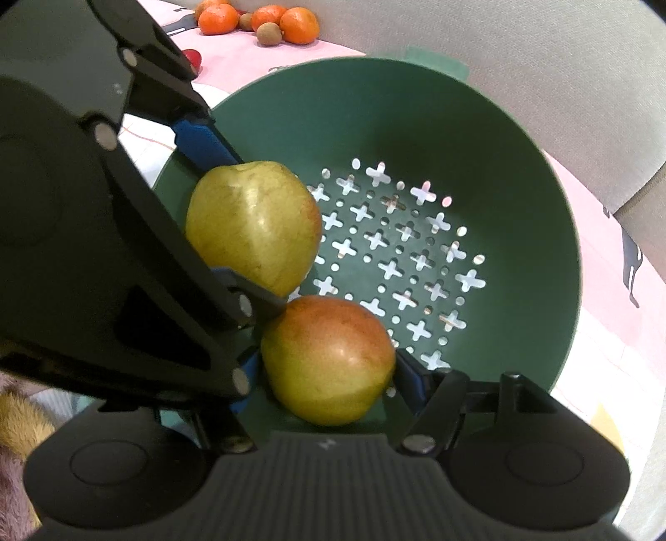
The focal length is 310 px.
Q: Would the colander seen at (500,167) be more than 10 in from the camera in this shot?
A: no
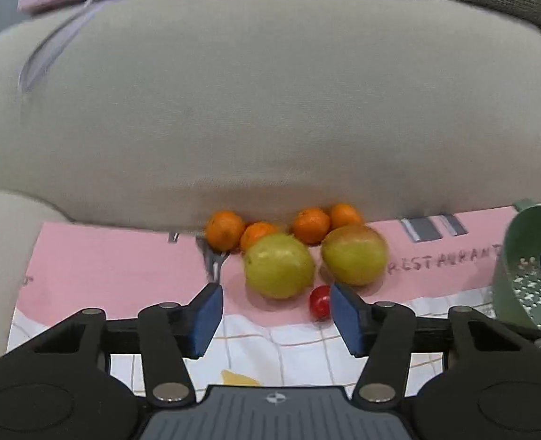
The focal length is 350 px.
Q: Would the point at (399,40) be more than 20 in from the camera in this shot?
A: no
